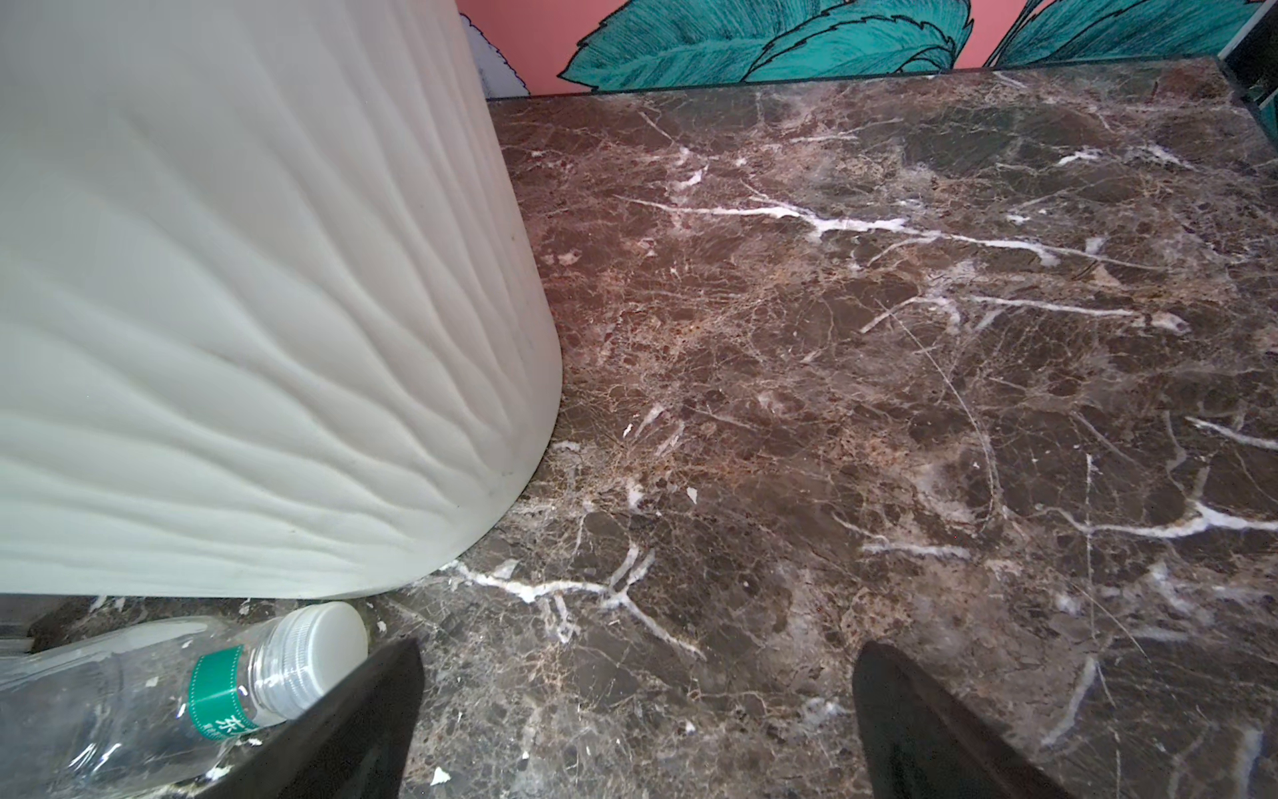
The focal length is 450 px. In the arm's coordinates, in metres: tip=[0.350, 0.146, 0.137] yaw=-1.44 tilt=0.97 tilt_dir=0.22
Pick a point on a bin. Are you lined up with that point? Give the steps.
Bin: pixel (243, 310)
Where the gripper would land if it went straight down: (665, 671)
Offset right in the image ~ -0.068 m
Offset up in the image ~ 0.057 m
Image right, in the arm's axes = (cos(yaw), sin(yaw)) = (cos(-1.44), sin(-1.44)) = (0.130, -0.991)
Image up, in the arm's axes = (-sin(yaw), cos(yaw)) = (0.991, 0.130)
Move = offset right * image right + offset up * image up = -0.068 * (0.130, -0.991) + 0.057 * (0.991, 0.130) = (0.048, 0.075) m
New position = tip + move = (0.350, 0.146) + (0.048, 0.075) = (0.398, 0.221) m
Length of the move = sqrt(0.048**2 + 0.075**2) = 0.089 m
Lined up (within 0.02 m)? 0.089 >= 0.02, so no
